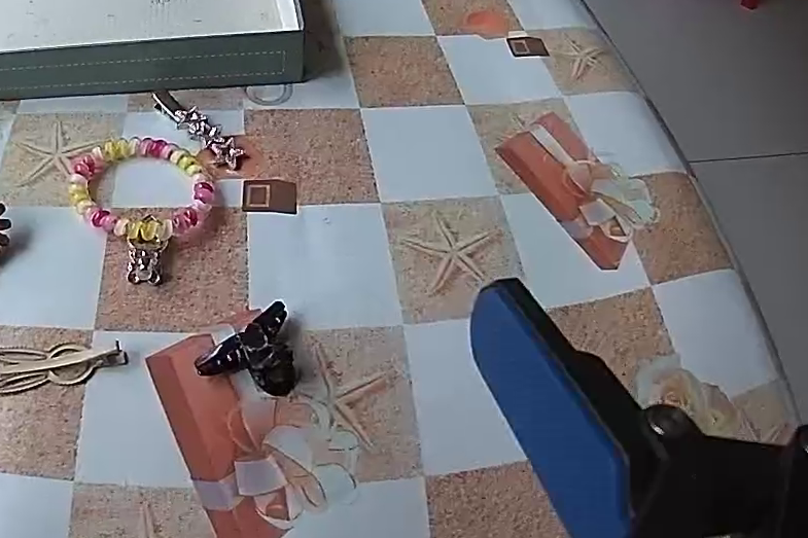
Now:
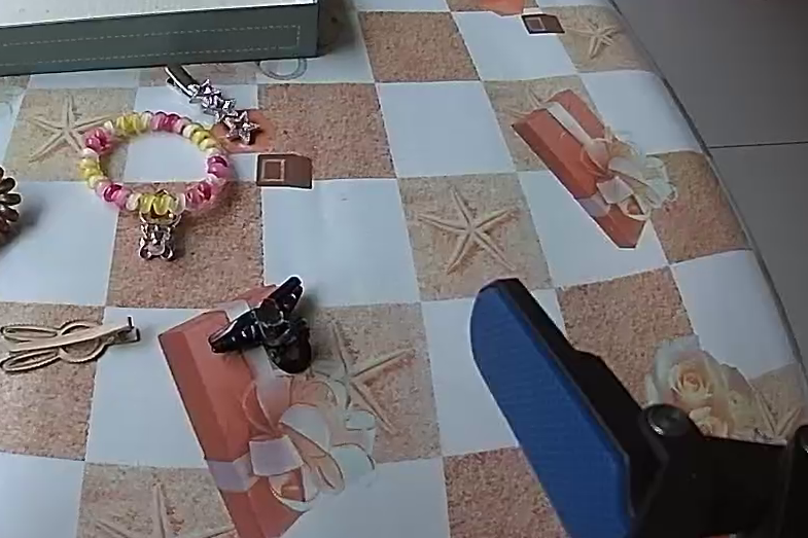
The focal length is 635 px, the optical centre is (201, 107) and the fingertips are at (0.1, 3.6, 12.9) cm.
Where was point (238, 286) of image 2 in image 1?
[223, 310]
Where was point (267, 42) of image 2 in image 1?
[253, 68]
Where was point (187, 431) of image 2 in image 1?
[174, 451]
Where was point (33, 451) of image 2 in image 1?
[23, 470]
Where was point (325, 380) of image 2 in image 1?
[309, 401]
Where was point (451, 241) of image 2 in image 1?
[433, 264]
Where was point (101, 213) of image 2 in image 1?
[89, 238]
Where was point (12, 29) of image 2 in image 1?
[2, 54]
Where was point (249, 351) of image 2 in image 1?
[234, 374]
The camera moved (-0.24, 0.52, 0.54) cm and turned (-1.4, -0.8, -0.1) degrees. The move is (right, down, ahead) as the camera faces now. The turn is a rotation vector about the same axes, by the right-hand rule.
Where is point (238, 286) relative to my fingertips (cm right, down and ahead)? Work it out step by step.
In image 1: (223, 310)
Lens distortion: small
Corrected for the turn = (223, 310) rotated by (1.4, 0.8, 0.1) degrees = (231, 293)
Shift in x = 231 - 238 = -7 px, too small to triangulate
Estimated depth ≈ 25.0 cm
Right of the camera ≈ 1.5 cm
Down from the camera ≈ 7.3 cm
From the fingertips = (right, down, depth) - fingertips = (1.5, 7.3, 25.0) - (0.1, 3.6, 12.9) = (1.4, 3.7, 12.1) cm
Would the fingertips close on that exact spot? no
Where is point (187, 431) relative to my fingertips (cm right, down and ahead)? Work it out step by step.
In image 1: (174, 451)
Lens distortion: too large to triangulate
Estimated depth ≈ 20.6 cm
Right of the camera ≈ -0.5 cm
Down from the camera ≈ 11.6 cm
From the fingertips = (right, down, depth) - fingertips = (-0.5, 11.6, 20.6) - (0.1, 3.6, 12.9) = (-0.6, 8.0, 7.7) cm
Would the fingertips close on that exact spot? no
